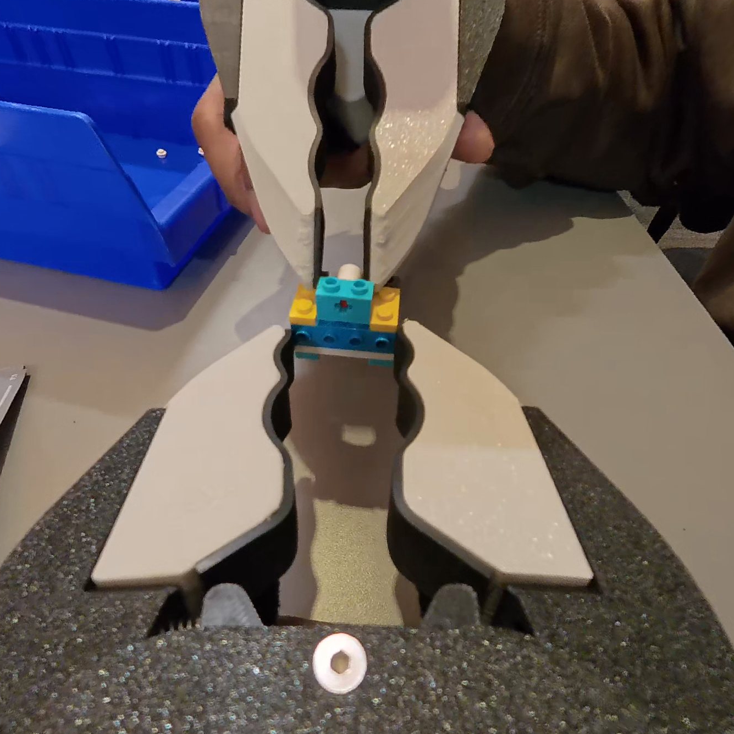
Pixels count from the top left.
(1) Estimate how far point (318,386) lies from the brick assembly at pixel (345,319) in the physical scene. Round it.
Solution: roughly 10 centimetres
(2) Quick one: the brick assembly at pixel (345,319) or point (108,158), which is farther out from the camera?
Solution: That would be point (108,158).
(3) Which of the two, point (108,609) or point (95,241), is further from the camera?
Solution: It would be point (95,241).
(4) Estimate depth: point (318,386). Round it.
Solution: About 22 centimetres.
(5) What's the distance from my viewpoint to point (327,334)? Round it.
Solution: Approximately 13 centimetres.
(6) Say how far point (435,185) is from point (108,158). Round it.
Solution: It's about 15 centimetres.
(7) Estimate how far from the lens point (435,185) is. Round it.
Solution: I'd estimate 13 centimetres.
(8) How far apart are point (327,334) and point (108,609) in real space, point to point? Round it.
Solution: Roughly 9 centimetres in a straight line.
